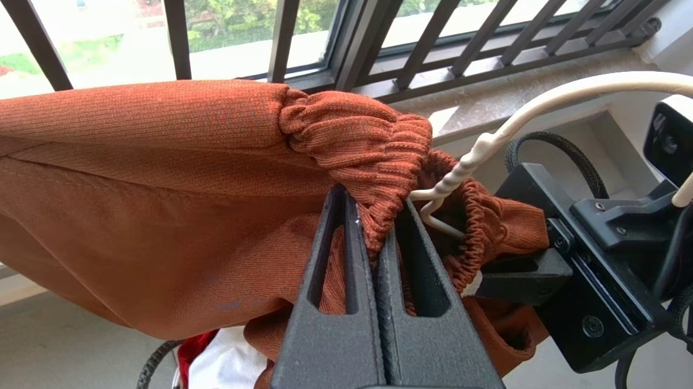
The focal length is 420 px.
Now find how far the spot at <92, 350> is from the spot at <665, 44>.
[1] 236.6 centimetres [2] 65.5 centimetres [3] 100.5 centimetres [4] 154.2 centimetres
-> 4
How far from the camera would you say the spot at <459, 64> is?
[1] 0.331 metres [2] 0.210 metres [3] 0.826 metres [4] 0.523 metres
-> 3
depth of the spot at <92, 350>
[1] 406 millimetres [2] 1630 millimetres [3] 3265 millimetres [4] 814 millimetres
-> 4
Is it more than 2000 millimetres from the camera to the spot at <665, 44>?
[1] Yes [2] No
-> 2
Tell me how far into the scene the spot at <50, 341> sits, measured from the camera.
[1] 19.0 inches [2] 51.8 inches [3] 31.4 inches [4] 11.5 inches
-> 3
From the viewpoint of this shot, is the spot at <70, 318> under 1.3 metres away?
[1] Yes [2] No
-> 1
